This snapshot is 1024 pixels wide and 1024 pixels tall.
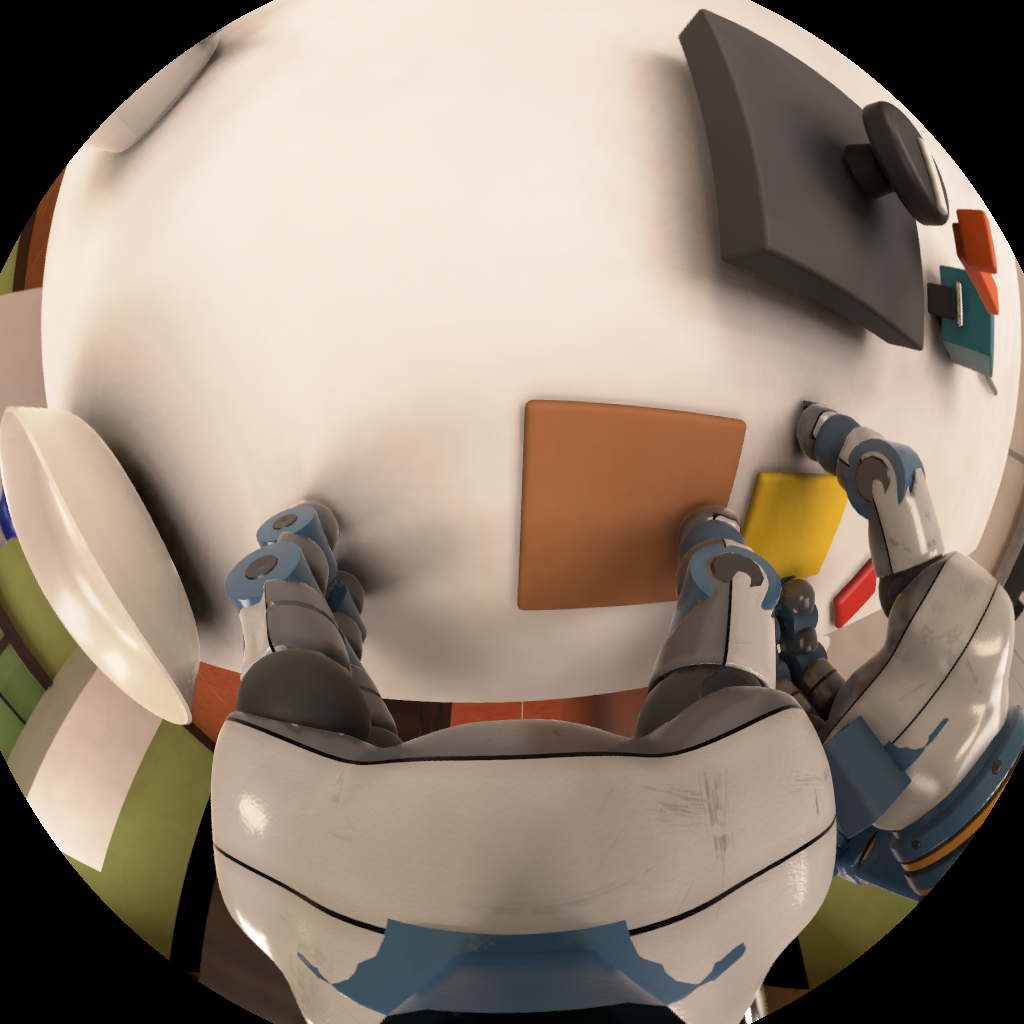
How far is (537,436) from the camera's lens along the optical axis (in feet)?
0.320

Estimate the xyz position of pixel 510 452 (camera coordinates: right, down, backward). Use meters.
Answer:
(0.000, -0.018, -0.105)

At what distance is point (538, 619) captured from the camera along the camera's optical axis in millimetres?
138

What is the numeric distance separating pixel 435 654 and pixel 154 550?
0.137m

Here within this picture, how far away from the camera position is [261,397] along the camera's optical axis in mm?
90

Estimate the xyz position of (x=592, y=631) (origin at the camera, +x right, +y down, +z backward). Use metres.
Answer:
(0.036, 0.054, -0.144)

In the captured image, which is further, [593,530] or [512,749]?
[593,530]

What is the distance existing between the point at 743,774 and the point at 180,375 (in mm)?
188

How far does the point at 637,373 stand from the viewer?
0.094 meters

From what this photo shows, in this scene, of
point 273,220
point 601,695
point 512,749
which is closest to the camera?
point 512,749

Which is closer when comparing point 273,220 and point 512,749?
point 512,749

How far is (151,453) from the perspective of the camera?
9.2cm

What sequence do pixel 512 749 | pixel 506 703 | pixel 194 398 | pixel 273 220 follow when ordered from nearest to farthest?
pixel 512 749
pixel 273 220
pixel 194 398
pixel 506 703

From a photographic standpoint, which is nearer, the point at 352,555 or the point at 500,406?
the point at 500,406

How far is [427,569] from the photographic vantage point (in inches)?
4.88

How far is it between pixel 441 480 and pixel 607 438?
54 mm

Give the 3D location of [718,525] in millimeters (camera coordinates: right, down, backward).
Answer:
(64, 4, -92)

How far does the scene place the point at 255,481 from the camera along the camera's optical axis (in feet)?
0.340

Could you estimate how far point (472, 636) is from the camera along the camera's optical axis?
0.142 m

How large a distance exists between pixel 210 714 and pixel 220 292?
3.579 meters

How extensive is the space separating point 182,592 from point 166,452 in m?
0.063

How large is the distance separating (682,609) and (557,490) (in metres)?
0.052

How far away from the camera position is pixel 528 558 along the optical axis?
0.117 meters
